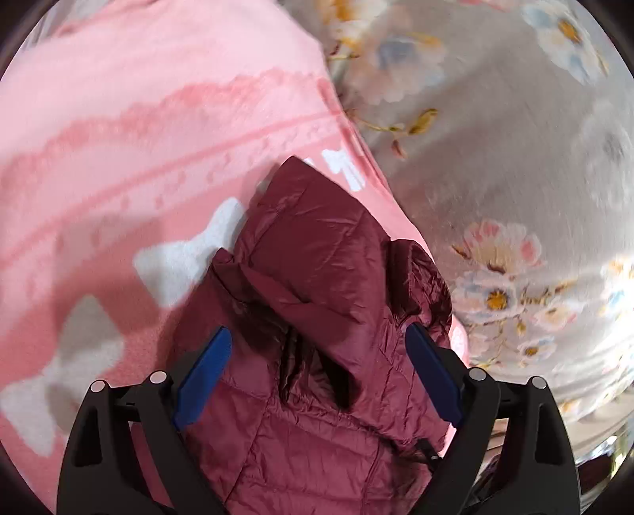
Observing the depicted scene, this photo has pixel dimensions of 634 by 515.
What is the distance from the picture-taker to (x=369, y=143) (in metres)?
0.44

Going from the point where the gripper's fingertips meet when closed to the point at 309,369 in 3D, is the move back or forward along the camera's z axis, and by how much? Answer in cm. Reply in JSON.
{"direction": "forward", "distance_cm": 5.8}

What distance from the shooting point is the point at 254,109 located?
23.5 centimetres

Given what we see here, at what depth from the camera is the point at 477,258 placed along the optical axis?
464mm

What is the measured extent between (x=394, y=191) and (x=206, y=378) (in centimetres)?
48.7

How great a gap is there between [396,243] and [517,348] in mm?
639

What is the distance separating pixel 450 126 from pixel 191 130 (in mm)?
390

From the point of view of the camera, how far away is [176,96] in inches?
6.56

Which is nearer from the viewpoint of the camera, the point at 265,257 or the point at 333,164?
the point at 265,257

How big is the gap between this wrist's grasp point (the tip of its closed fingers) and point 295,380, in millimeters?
75

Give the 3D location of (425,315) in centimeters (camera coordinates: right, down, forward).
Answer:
(20.5, 10.9, 41.7)

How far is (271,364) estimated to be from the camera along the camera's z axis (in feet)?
0.56

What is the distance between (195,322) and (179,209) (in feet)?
0.29

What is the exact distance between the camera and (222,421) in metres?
0.12

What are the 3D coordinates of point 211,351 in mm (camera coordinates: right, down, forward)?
(-44, 40, 90)

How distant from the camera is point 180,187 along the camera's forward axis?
17.4 cm

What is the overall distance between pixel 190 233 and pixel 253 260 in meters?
0.06

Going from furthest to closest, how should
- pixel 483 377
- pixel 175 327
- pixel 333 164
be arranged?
pixel 333 164 > pixel 175 327 > pixel 483 377

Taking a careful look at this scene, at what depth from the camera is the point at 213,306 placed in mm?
154

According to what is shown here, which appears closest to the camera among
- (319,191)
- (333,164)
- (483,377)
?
(483,377)

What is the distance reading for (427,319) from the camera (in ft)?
1.38

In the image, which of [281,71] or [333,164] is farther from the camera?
[333,164]

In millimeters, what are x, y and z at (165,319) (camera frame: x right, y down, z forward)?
(-97, 40, 133)

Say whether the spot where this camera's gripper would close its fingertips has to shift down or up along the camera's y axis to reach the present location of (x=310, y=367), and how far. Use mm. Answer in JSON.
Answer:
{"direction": "down", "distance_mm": 57}

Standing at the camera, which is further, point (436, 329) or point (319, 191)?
point (436, 329)

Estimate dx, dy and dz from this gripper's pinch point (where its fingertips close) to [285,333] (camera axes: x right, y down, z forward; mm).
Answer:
(-25, 27, 61)

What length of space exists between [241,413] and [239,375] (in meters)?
0.03
